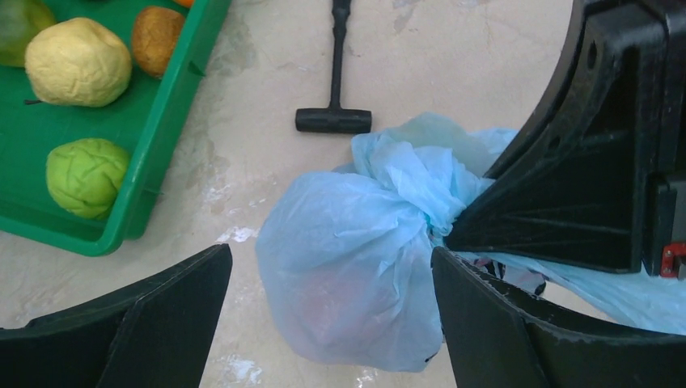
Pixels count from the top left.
Input: Pushing a blind up over this picture from the bottom, which disappears first: the wrinkled light-green fruit at x=86, y=165 or the small brown-orange fruit at x=158, y=24?
Options: the small brown-orange fruit | the wrinkled light-green fruit
Output: the wrinkled light-green fruit
Input: Moving sideways at a steady speed, the small brown-orange fruit at x=158, y=24 would exit the picture slowest by heading which way, right or left?
Options: right | left
Output: right
Input: To look directly at the green fruit at x=27, y=16, should a person sharing the camera's viewpoint turn left or right?
Options: left | right
Output: left
Input: If I pad the canvas so the small brown-orange fruit at x=158, y=24 ends up centred, which side needs no padding, left or right?
Options: right | left
Output: right
